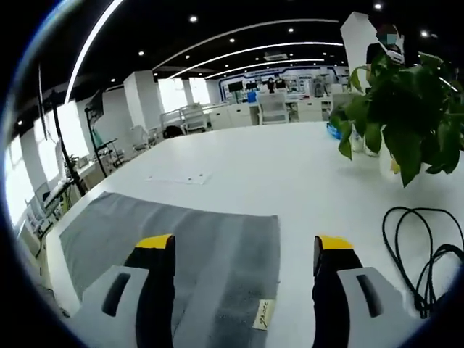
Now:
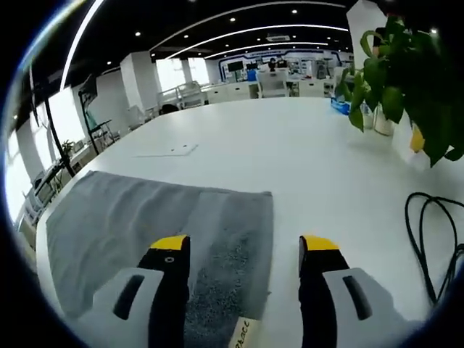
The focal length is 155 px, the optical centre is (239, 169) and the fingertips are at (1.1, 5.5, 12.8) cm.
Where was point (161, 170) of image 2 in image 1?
[181, 196]
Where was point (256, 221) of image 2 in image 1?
[265, 239]
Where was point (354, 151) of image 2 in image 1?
[344, 175]
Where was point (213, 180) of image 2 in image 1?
[229, 207]
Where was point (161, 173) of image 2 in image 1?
[182, 199]
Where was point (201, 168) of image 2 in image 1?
[218, 196]
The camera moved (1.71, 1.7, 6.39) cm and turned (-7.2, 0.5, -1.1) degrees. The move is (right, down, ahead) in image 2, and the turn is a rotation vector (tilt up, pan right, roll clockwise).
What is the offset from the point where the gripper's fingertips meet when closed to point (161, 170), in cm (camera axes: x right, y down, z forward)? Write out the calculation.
In image 1: (181, 196)
Lens distortion: too large to triangulate
Depth ~ 29.7 cm
Right of the camera ~ -16.6 cm
Down from the camera ~ 0.0 cm
From the fingertips = (right, down, depth) - fingertips = (-16.6, 0.0, 29.7) - (1.1, 5.5, 12.8) = (-17.7, -5.5, 16.9) cm
Between the fingers? no
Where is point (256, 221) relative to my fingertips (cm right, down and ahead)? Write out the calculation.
In image 1: (265, 239)
Lens distortion: small
Corrected for the turn = (265, 239) rotated by (7.2, -0.5, 1.1) degrees = (261, 217)
Parallax in x = 261 - 256 = 5 px, too small to triangulate
Depth ~ 16.3 cm
Right of the camera ~ 1.8 cm
Down from the camera ~ 5.7 cm
From the fingertips = (right, down, depth) - fingertips = (1.8, 5.7, 16.3) - (1.1, 5.5, 12.8) = (0.7, 0.2, 3.5) cm
Between the fingers? no
